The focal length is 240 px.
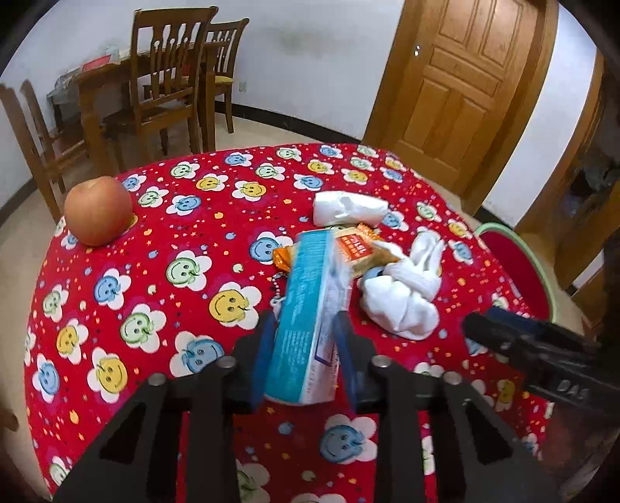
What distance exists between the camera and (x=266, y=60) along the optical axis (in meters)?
1.377

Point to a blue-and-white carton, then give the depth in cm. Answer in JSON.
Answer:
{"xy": [306, 310], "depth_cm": 10.8}

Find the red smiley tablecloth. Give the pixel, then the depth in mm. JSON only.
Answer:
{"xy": [155, 294], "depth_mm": 153}

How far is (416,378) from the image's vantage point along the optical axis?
7.1 centimetres

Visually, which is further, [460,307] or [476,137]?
[476,137]

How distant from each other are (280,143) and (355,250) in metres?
1.605

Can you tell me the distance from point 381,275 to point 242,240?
0.395 ft

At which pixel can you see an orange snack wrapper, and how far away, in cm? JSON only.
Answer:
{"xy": [355, 248], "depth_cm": 18.7}

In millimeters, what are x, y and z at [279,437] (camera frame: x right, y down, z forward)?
(-16, 107, 110)

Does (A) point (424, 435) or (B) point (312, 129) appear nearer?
(A) point (424, 435)

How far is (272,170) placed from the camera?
0.921 feet

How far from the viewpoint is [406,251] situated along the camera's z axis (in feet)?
0.746

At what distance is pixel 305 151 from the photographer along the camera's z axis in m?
0.331

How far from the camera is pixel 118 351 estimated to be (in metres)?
0.117

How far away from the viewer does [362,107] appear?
137.3 centimetres

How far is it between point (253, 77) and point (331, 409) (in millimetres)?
2141

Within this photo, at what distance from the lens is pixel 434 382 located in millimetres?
68

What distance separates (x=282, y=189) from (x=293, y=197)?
0.018 meters

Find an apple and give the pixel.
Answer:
(98,211)

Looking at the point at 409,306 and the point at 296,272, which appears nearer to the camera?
the point at 296,272

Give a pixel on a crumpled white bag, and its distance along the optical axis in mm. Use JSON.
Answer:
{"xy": [349, 209], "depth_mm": 218}

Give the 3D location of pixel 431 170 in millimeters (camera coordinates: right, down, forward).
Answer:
(957, -662, 1575)
